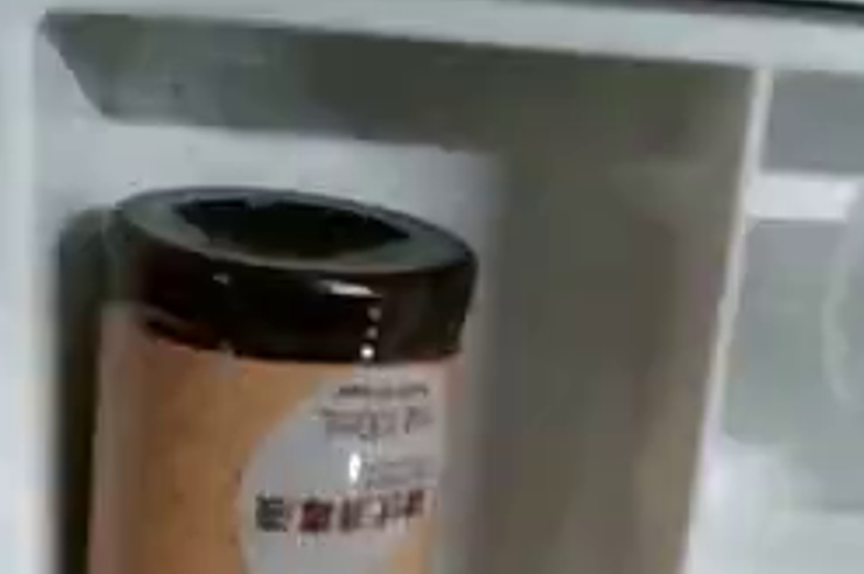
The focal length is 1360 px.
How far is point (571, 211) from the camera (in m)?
0.18
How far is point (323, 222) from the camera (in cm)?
16.9
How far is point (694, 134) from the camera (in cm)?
17.1
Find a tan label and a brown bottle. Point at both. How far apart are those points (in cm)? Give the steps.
Tan label: pixel (264, 484), depth ~ 15.2 cm
Brown bottle: pixel (281, 327), depth ~ 14.7 cm
Gap in the image plane ~ 1.7 cm
Depth gap = 15.2 - 14.7 = 0.5 cm
Distance = sqrt(gap in the image plane**2 + depth gap**2) = sqrt(1.7**2 + 0.5**2) = 1.8 cm
